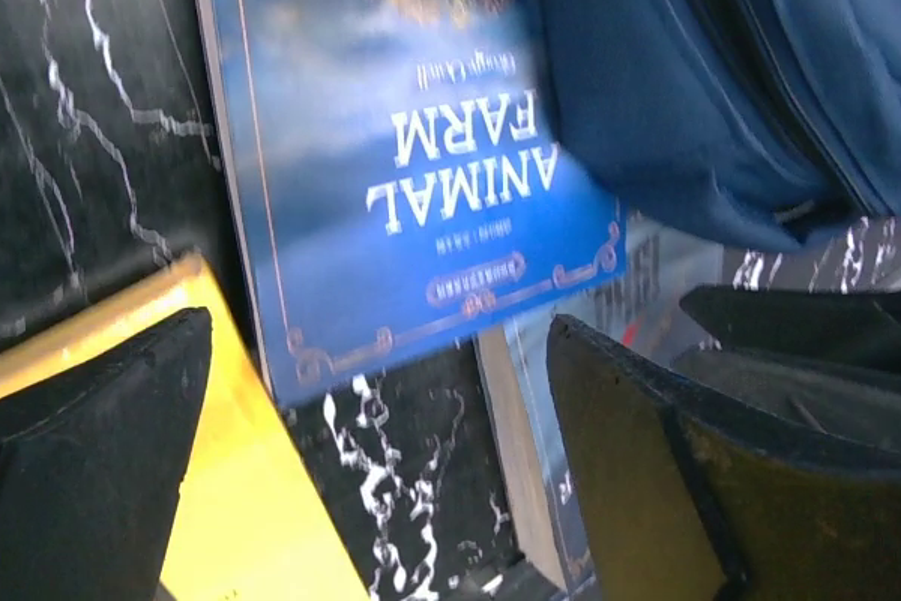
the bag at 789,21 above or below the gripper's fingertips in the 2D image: Above
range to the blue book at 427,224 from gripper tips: 54 mm
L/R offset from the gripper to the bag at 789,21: Right by 99 mm
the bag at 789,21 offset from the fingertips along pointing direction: 58 mm
